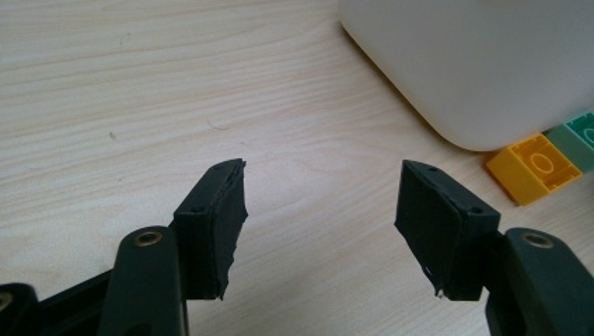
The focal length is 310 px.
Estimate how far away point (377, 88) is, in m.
0.21
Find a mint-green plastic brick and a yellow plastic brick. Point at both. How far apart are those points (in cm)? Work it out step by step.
Mint-green plastic brick: at (570, 136), depth ≈ 18.7 cm
Yellow plastic brick: at (531, 168), depth ≈ 16.9 cm
Offset in the image plane ≈ 4.3 cm
Depth offset = 18.7 - 16.9 = 1.8 cm
Total distance = √(offset in the image plane² + depth offset²) = √(4.3² + 1.8²) = 4.7 cm
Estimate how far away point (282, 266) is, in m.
0.14
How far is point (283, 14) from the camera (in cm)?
24.6
